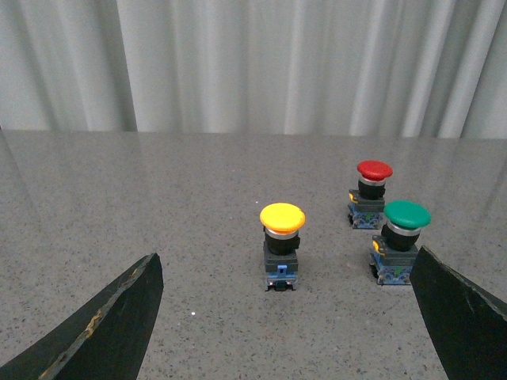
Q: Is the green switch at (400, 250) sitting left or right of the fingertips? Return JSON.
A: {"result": "right"}
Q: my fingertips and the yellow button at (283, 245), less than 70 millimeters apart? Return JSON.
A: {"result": false}
